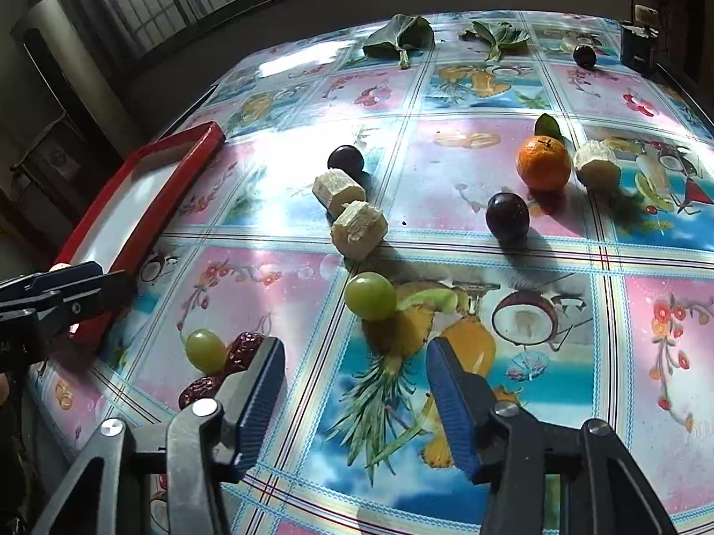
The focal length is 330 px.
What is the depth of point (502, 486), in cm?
5.0
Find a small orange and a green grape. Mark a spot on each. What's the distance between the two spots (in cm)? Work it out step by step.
Small orange: at (544, 164), depth ≈ 16.7 cm
Green grape: at (371, 297), depth ≈ 15.7 cm
Difference across the image ≈ 12.9 cm
Depth difference = 16.7 - 15.7 = 1.0 cm
Total distance = √(difference across the image² + depth difference²) = √(12.9² + 1.0²) = 12.9 cm
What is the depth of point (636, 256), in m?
0.138
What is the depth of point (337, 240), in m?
0.185
